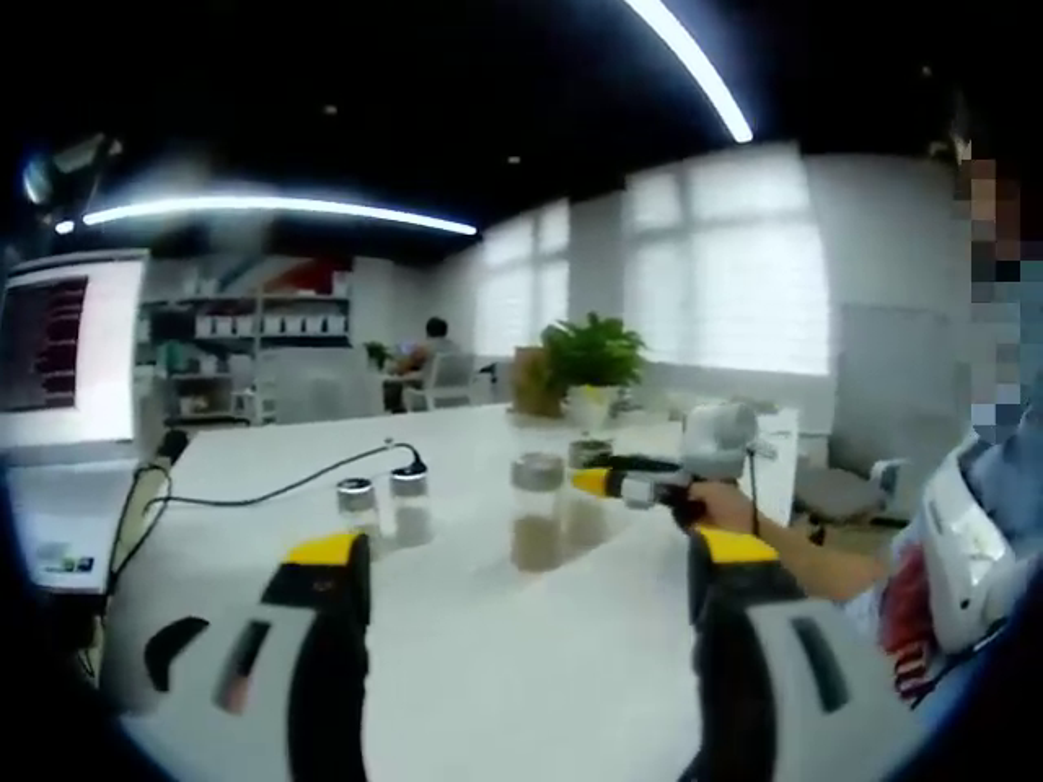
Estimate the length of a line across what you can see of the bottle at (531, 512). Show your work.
Physical size: about 4.5 cm
Edge pixels: (515, 512), (559, 512)
Apparent size = 559 - 515 = 44 px
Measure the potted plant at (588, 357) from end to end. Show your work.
Physical size: about 31.8 cm
Edge pixels: (559, 395), (619, 320)
Apparent size = sqrt((619 - 559)^2 + (395 - 320)^2) = 96 px
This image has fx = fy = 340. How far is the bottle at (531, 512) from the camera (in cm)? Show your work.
Distance from the camera = focal length * physical size / apparent size = 340 * 4.5 / 44 = 34.8 cm
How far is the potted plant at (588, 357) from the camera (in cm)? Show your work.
Distance from the camera = focal length * physical size / apparent size = 340 * 31.8 / 96 = 112.6 cm
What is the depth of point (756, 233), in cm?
190.4
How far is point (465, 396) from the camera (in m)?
2.93
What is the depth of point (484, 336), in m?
4.34
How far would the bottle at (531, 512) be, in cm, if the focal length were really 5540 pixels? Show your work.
Distance from the camera = focal length * physical size / apparent size = 5540 * 4.5 / 44 = 566.6 cm
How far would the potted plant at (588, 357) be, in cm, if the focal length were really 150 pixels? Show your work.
Distance from the camera = focal length * physical size / apparent size = 150 * 31.8 / 96 = 49.7 cm
